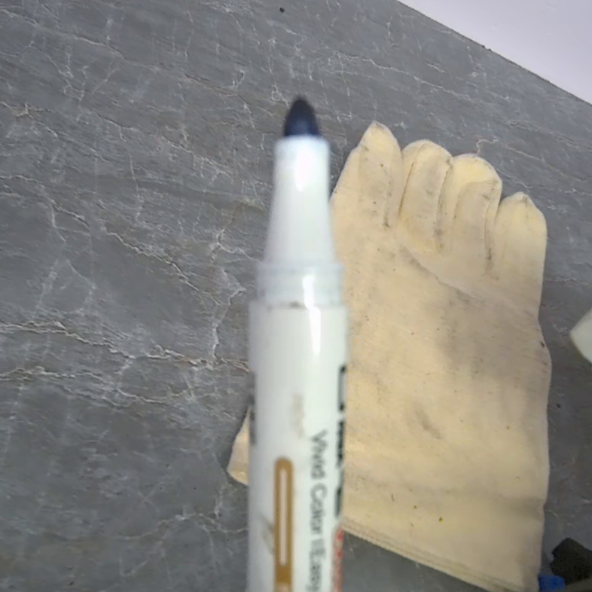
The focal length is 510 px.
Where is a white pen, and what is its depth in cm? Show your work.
Position in the image: (295, 317)
Edge pixels: (249, 464), (342, 465)
Apparent span = sqrt((342 - 249)**2 + (465 - 464)**2) = 93 px
Physical span ~ 1.2 cm
Distance = focal length * physical span / apparent span = 510 * 1.2 / 93 = 6.6 cm
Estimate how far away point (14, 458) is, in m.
0.172
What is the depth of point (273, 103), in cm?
30.7
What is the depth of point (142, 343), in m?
0.206
